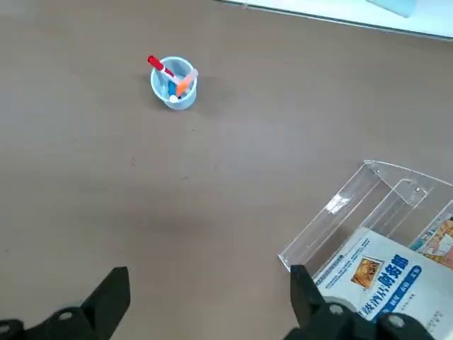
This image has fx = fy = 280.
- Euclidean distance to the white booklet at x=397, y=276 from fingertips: 439 mm
